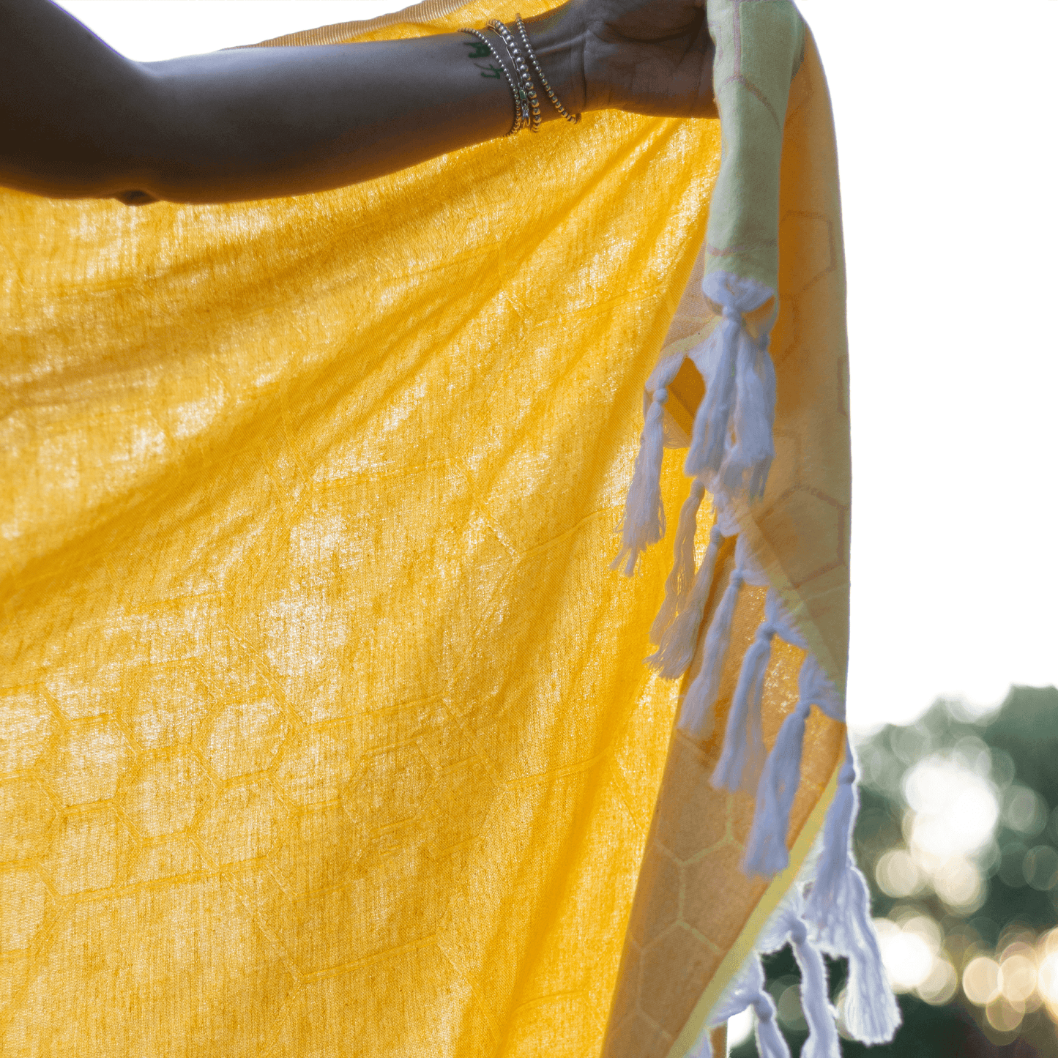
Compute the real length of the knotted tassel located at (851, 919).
12.7 centimetres
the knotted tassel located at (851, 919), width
2.5 centimetres
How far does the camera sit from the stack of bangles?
78.3 centimetres
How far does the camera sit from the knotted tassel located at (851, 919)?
66.4 centimetres
